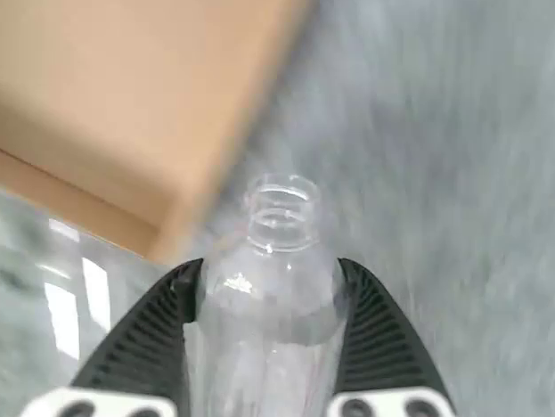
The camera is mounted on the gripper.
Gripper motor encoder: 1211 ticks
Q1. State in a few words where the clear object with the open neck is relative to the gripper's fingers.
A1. Between the two fingers

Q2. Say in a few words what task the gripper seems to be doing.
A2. Picking up or moving a bottle

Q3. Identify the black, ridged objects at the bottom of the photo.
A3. They are the gripper's two fingers.

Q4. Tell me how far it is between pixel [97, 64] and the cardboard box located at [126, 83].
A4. 1.7 centimeters.

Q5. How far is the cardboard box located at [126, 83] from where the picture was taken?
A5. 21.3 centimeters.

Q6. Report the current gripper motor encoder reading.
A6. The gripper motor encoder reads 1211 ticks.

